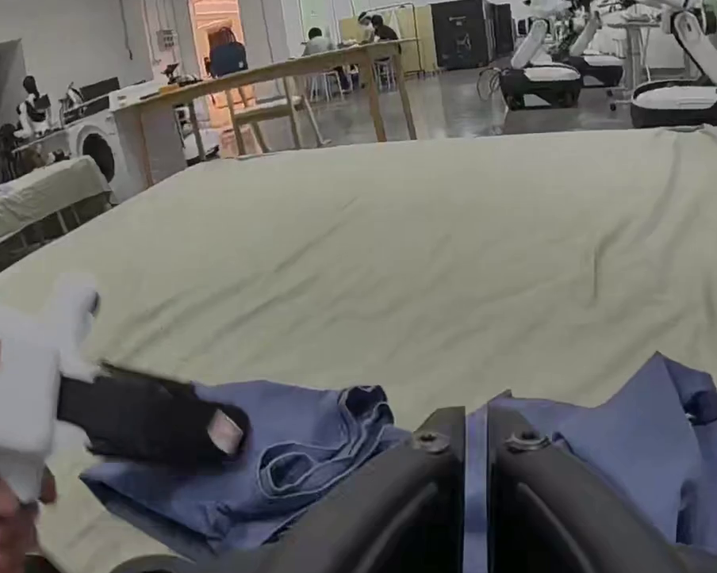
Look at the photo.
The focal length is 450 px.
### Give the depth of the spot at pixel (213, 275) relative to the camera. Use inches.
25.5in.

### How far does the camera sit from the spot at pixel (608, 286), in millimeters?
406mm.

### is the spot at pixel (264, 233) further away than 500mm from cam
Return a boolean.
True

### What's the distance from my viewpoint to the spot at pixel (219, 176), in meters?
1.282m.

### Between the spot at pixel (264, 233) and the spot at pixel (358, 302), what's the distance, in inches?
12.8in.

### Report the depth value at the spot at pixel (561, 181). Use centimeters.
68.6cm.

